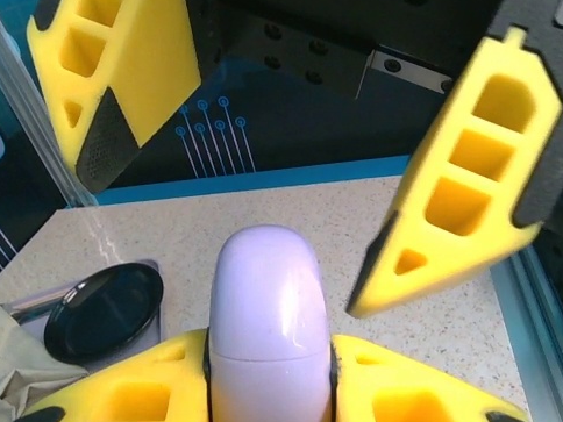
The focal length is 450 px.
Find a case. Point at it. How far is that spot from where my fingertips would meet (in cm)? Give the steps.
Where the fingertips would meet: at (273, 362), depth ~ 9.3 cm
Case: at (268, 324), depth ~ 7.0 cm
Ahead = object depth - fingertip depth = 7.0 - 9.3 = -2.3 cm
Right of the fingertips ~ -0.1 cm
Down from the fingertips ~ -1.4 cm
Straight-line distance = sqrt(ahead**2 + right**2 + down**2) = sqrt((-2.3)**2 + (-0.1)**2 + (-1.4)**2) = 2.7 cm
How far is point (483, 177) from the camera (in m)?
0.087
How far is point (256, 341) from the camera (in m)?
0.069
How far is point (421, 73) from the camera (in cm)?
14.6
